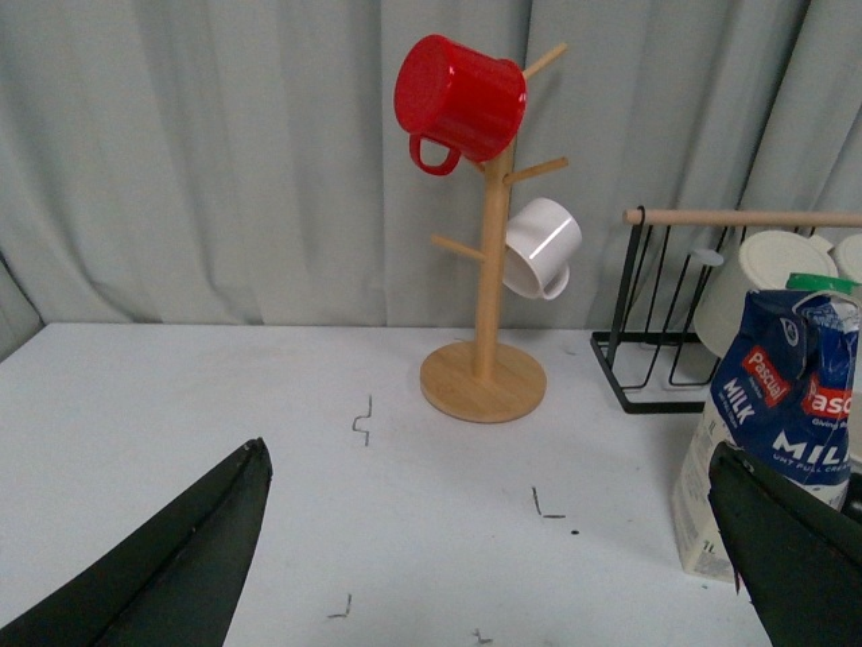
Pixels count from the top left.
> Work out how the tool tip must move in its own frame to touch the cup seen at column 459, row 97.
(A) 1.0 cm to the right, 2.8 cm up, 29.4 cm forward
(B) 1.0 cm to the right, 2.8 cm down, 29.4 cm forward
(A) 1.0 cm to the right, 2.8 cm up, 29.4 cm forward
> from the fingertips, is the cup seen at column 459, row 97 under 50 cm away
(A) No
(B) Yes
(B) Yes
